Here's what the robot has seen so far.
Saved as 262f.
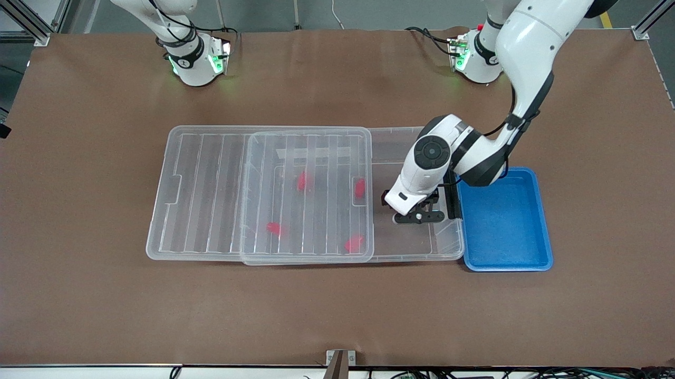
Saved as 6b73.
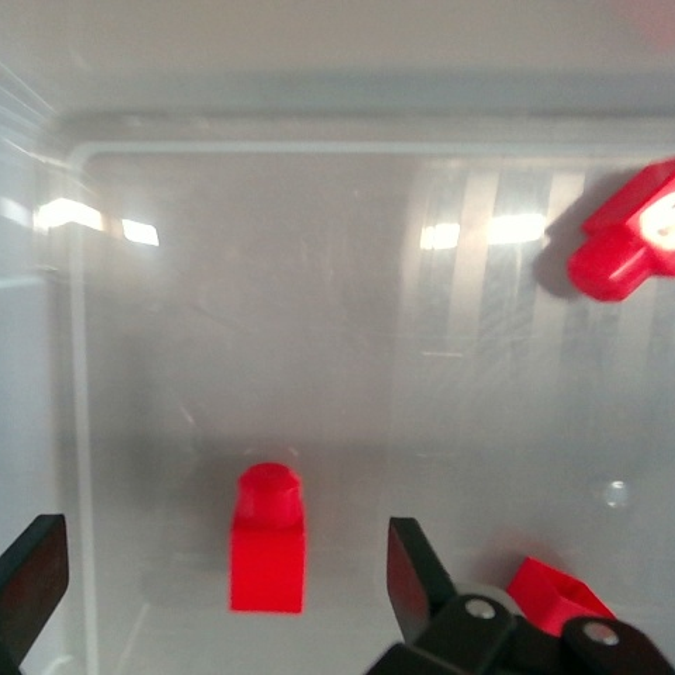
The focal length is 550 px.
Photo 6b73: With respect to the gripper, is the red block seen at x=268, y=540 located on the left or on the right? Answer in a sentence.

To line up with the red block seen at x=268, y=540, the gripper must shift right.

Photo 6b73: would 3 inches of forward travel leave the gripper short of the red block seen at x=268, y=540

No.

